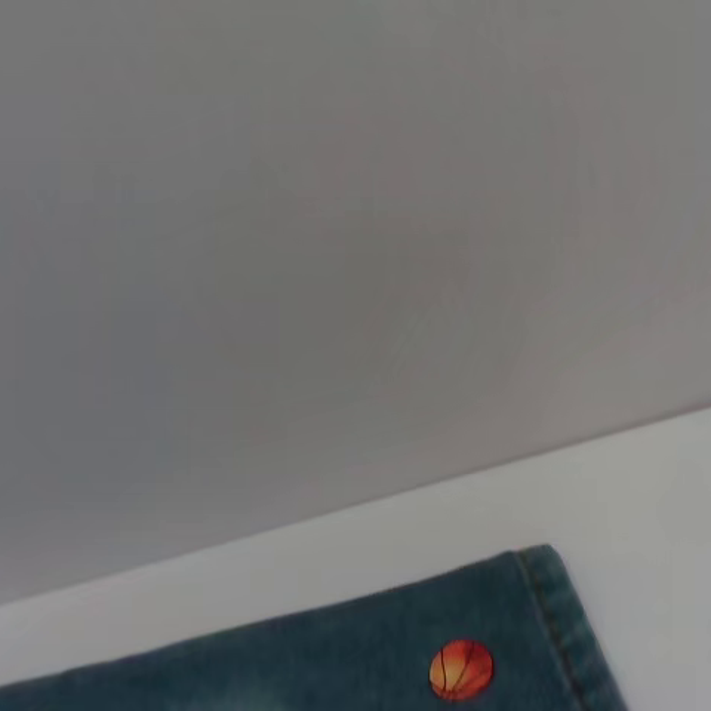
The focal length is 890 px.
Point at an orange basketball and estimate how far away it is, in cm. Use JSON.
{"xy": [462, 671], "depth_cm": 38.0}
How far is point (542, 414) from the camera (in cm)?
46.4
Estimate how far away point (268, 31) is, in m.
0.325
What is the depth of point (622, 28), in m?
0.343
